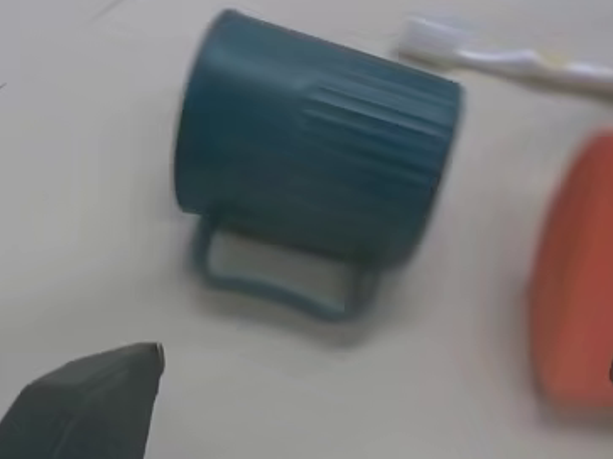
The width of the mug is 3.5 inches.
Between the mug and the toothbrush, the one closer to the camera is the mug.
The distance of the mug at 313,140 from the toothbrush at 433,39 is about 5.7 inches.
